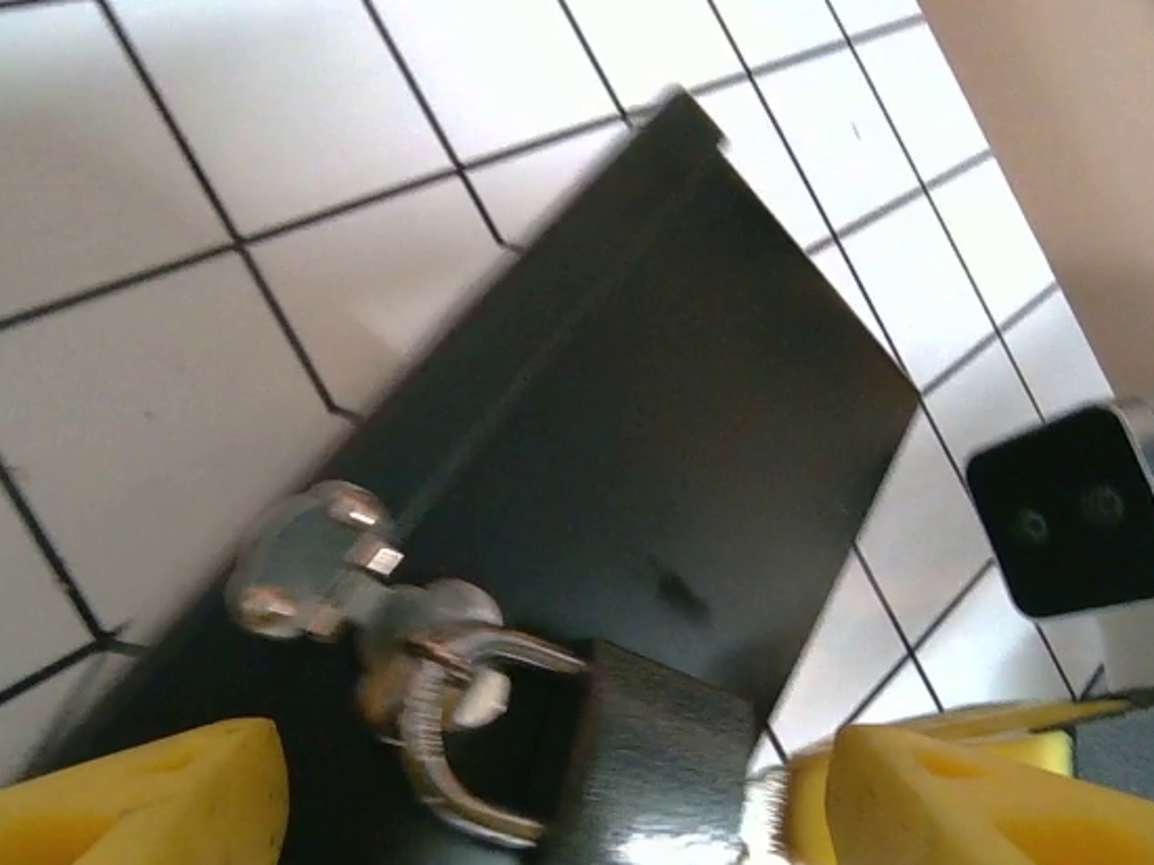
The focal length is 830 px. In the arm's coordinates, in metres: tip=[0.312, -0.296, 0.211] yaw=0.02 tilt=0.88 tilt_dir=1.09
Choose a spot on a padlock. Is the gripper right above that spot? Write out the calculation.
Padlock: at (658, 788)
Going straight down, the gripper lands at: (462, 751)
Offset right in the image: about 0.026 m
Offset up in the image: about -0.006 m
Image right, in the arm's axes = (cos(yaw), sin(yaw)) = (cos(0.02), sin(0.02)) = (1.000, 0.020)
Image up, in the arm's axes = (-sin(yaw), cos(yaw)) = (-0.020, 1.000)
Move = offset right * image right + offset up * image up = 0.026 * (1.000, 0.020) + (-0.006) * (-0.020, 1.000) = (0.026, -0.005) m
Target = tip + move = (0.312, -0.296) + (0.026, -0.005) = (0.338, -0.301) m
Distance to move = sqrt(0.026^2 + (-0.005)^2) = 0.026 m
Lined up (within 0.02 m)? 0.026 >= 0.02, so no
